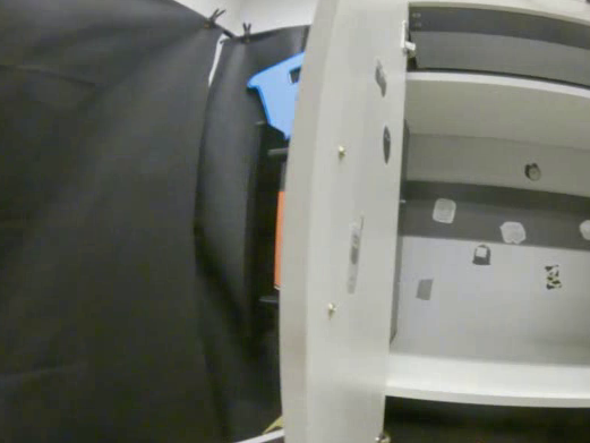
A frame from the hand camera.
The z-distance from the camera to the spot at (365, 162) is 24.6 centimetres.
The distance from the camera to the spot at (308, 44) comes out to 17.4 centimetres.
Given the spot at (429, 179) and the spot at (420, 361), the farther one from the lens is the spot at (429, 179).
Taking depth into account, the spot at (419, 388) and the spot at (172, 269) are 74.3 centimetres apart.
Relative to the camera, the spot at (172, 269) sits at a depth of 92.4 centimetres.
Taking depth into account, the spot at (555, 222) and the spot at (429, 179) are 25.3 centimetres apart.
